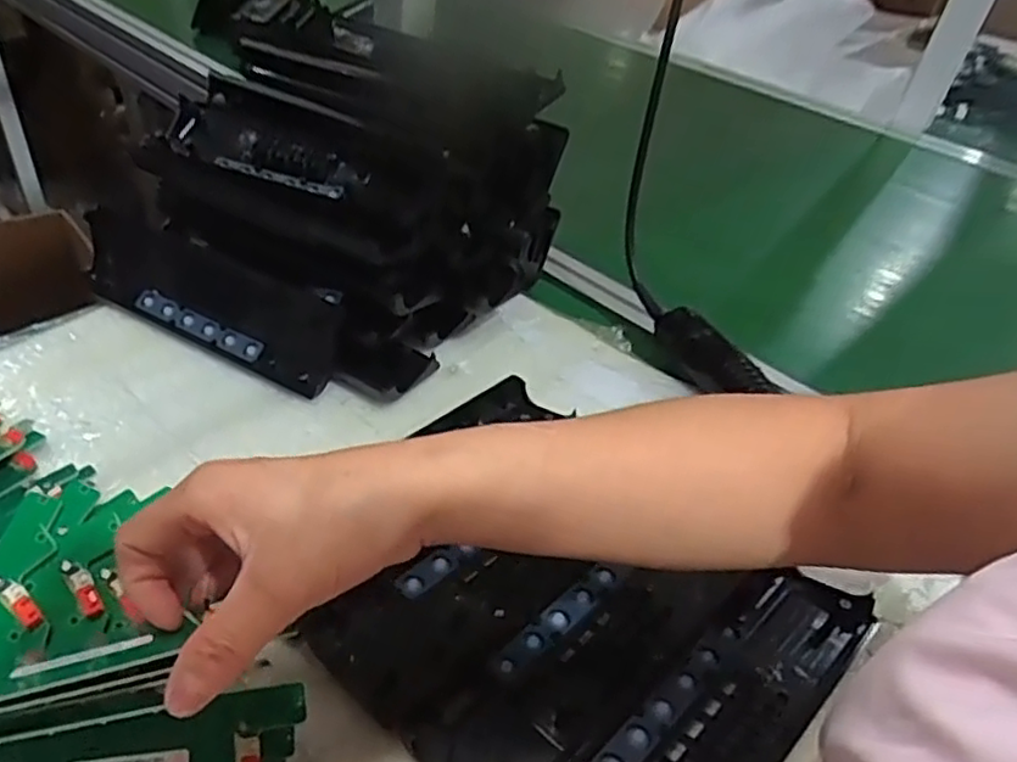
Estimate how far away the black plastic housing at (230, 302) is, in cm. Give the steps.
Edges: (92, 243), (336, 357)
True size ≈ 20.7 cm
Size in the image = √((336 - 92)² + (357 - 243)²) = 269 px
Focal length ≈ 750 px
Distance = focal length × true size / size in the image = 750 × 20.7 / 269 = 57.7 cm
